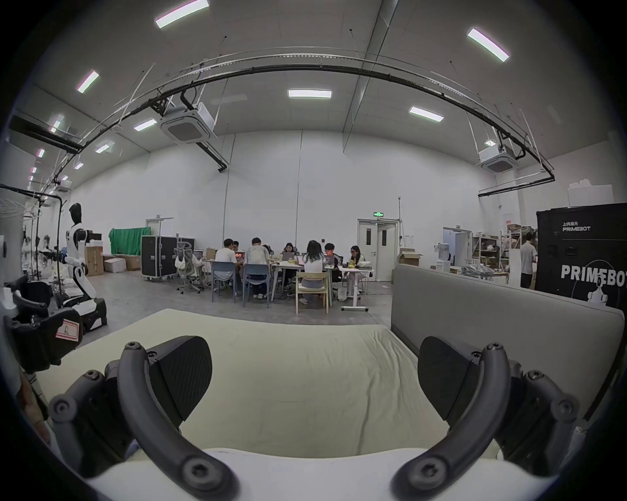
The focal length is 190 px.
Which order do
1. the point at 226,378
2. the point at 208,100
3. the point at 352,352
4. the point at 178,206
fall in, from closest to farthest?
the point at 226,378, the point at 352,352, the point at 208,100, the point at 178,206

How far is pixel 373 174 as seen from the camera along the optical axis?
6.285m

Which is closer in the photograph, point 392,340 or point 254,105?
point 392,340

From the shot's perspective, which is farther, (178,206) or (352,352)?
(178,206)

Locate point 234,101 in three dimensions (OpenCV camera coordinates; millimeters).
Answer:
(-2427, -4565, 4208)

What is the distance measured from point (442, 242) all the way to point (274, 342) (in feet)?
25.505

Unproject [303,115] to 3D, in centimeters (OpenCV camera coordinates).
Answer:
(-33.5, -456.2, 528.3)

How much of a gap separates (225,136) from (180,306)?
6455 mm

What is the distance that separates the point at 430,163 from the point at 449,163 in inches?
50.35

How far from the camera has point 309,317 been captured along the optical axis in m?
2.903

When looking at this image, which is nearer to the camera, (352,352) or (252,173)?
(352,352)

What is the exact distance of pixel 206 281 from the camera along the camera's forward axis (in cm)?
473.6

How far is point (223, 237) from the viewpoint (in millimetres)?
6047

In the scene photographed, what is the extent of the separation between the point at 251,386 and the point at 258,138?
7433 millimetres

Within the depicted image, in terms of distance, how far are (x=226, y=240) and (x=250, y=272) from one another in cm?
103.2

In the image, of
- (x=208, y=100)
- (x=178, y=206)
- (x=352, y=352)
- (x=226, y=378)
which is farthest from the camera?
(x=178, y=206)

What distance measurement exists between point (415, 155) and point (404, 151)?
1.736 ft

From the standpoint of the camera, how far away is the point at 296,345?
3.506 ft

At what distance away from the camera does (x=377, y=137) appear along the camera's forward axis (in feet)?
20.589

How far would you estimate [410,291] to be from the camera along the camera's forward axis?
43.06 inches

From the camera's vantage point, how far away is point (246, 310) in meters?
3.025

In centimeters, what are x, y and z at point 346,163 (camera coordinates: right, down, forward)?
(118.3, -314.0, 622.6)

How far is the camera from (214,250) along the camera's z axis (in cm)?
428.3
